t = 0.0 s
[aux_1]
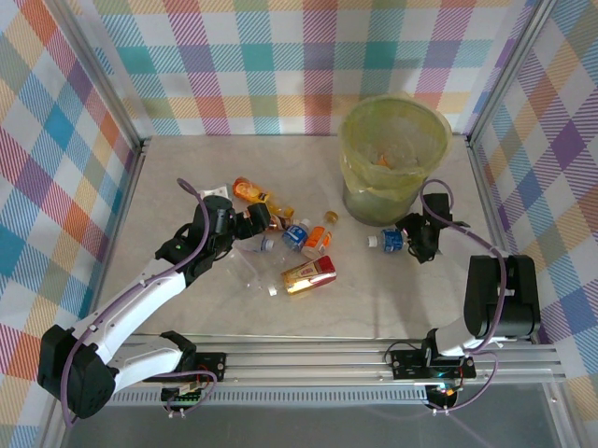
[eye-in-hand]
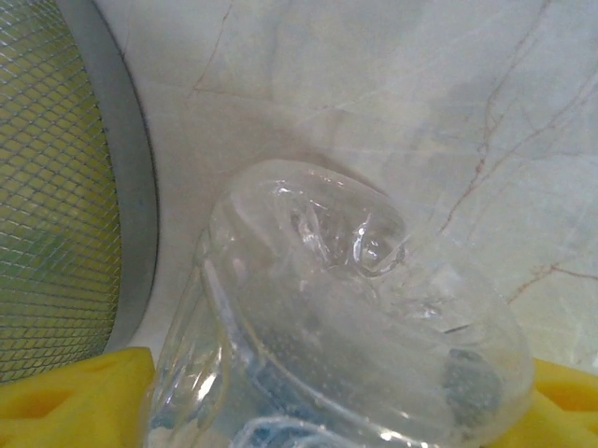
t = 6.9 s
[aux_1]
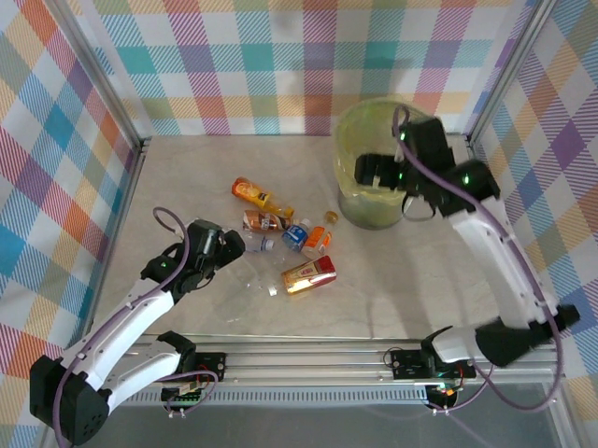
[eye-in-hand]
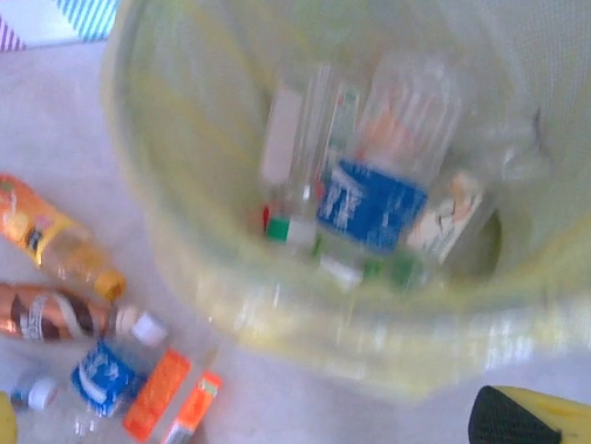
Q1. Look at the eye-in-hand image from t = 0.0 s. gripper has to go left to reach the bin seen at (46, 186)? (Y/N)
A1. Y.

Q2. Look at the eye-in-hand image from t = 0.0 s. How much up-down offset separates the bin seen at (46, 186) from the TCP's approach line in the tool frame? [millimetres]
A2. Up: 38 millimeters.

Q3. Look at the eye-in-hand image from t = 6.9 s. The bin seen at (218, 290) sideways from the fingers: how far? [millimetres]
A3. Left: 8 millimeters.

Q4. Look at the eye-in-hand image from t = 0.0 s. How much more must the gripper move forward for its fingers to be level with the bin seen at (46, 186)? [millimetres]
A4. 24 millimeters.

